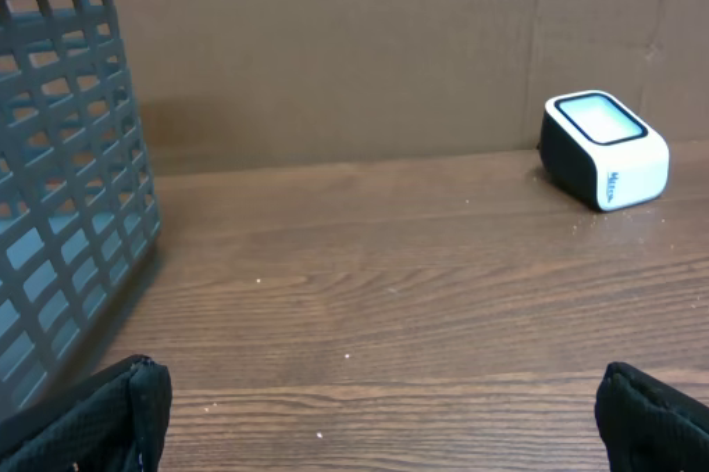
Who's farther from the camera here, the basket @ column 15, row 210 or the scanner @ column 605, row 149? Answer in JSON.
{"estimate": "scanner"}
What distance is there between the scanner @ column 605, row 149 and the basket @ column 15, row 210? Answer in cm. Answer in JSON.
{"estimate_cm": 46.7}
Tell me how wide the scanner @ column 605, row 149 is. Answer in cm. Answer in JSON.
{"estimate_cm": 10.4}
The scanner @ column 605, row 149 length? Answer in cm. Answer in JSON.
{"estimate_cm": 14.8}
